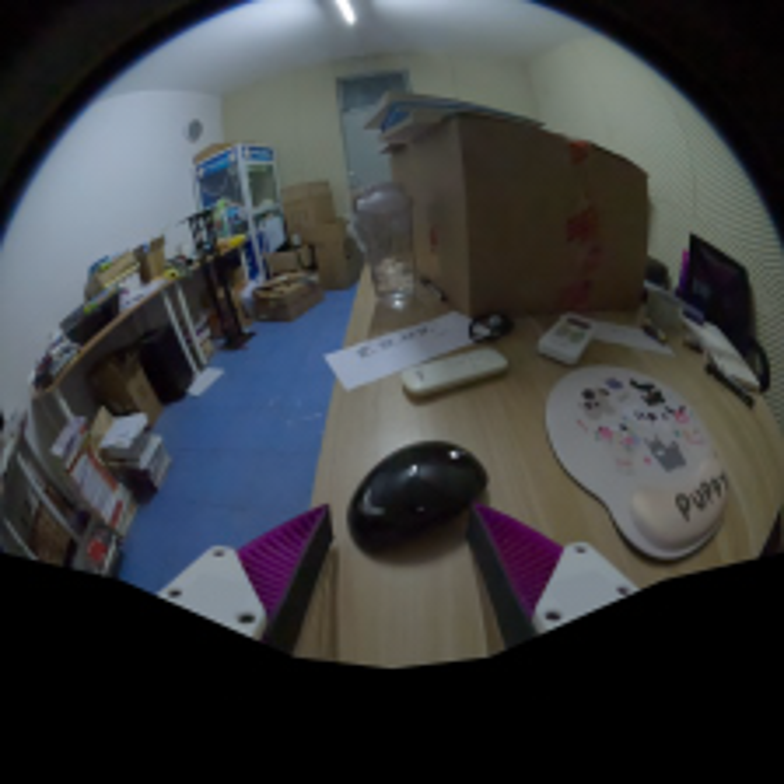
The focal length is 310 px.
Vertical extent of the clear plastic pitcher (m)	0.20
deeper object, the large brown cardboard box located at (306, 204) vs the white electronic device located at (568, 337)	large brown cardboard box
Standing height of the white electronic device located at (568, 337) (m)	0.02
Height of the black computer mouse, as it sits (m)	0.03
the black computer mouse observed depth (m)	0.19
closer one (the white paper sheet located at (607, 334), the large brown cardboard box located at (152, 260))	white paper sheet
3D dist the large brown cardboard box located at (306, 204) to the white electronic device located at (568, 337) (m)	3.09
